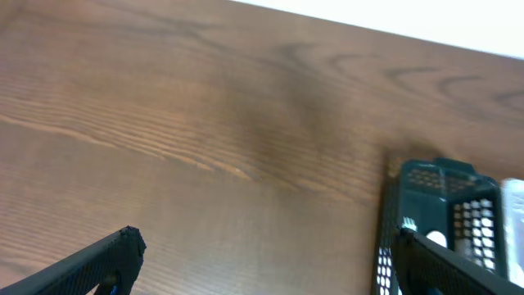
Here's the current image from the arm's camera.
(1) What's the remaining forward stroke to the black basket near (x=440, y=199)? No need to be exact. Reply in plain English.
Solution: The axial distance from the jaws to the black basket near (x=440, y=199) is 26 cm.
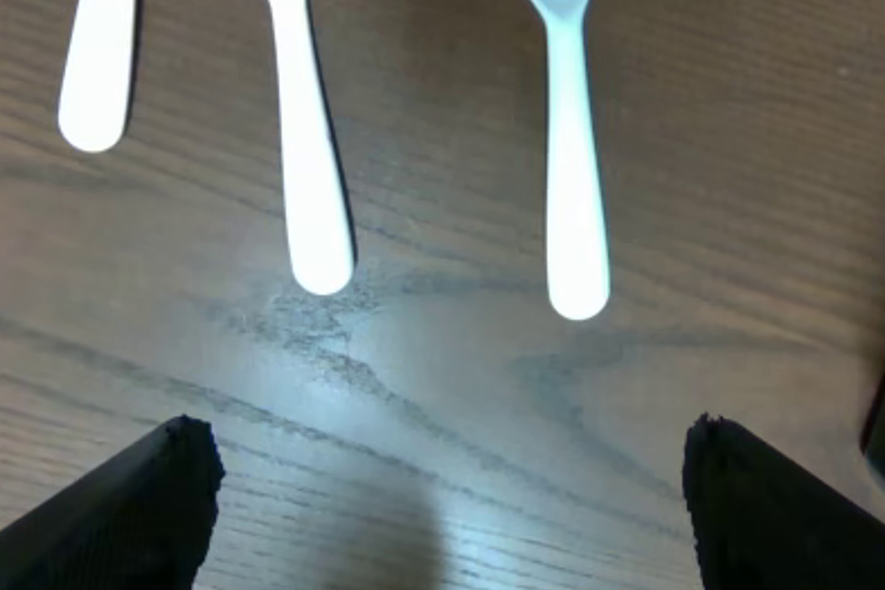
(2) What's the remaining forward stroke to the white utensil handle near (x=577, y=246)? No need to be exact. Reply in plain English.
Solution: The axial distance from the jaws to the white utensil handle near (x=577, y=246) is 16 cm.
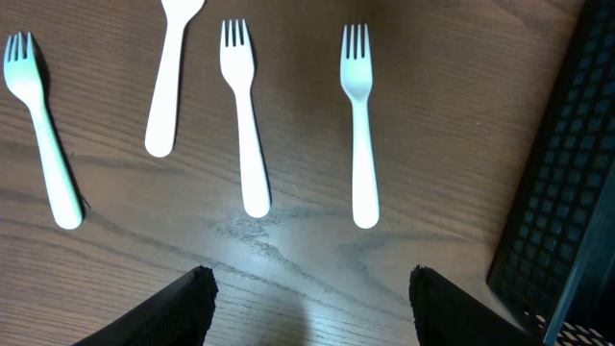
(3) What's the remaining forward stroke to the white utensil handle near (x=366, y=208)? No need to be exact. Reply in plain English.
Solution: The axial distance from the jaws to the white utensil handle near (x=366, y=208) is 15 cm.
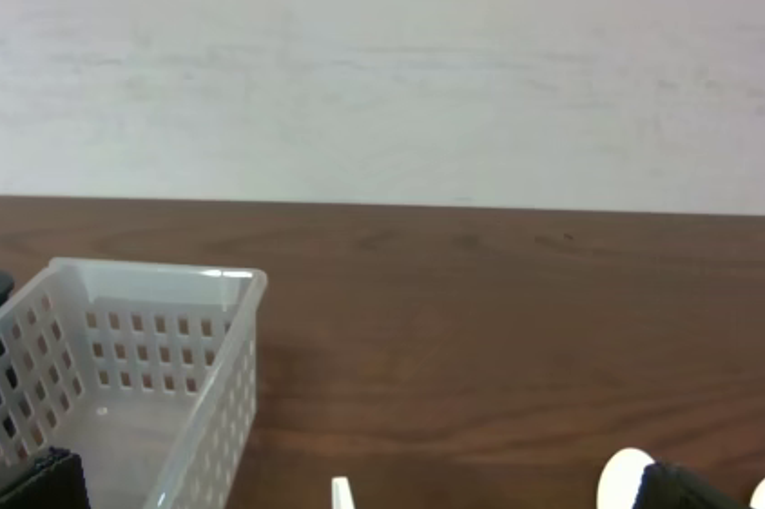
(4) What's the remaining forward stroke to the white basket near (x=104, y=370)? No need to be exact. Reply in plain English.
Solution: The axial distance from the jaws to the white basket near (x=104, y=370) is 23 cm.
